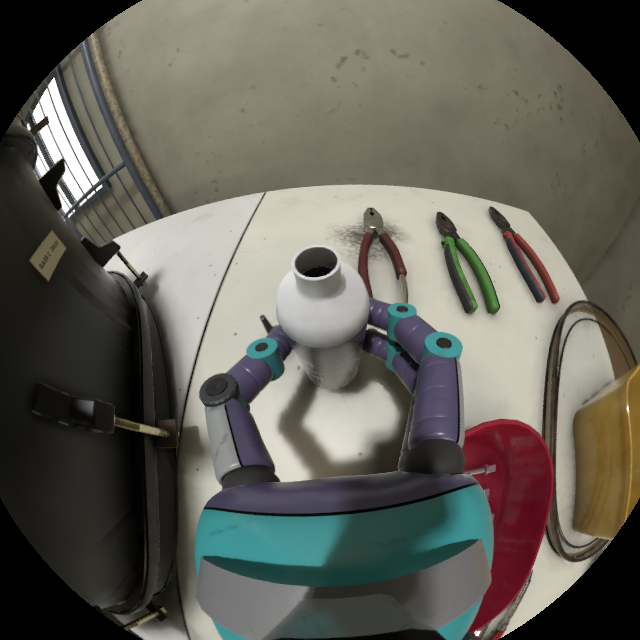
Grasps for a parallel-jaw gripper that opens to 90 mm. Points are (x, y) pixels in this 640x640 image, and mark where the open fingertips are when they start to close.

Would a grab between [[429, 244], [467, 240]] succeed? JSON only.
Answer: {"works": true}

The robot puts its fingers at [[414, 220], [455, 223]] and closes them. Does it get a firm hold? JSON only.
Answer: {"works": false, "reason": "off_balance"}

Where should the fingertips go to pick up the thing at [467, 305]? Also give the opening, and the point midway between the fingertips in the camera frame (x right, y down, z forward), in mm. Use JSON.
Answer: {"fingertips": [[428, 244], [479, 253]], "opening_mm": 72, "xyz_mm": [162, -85, 221]}

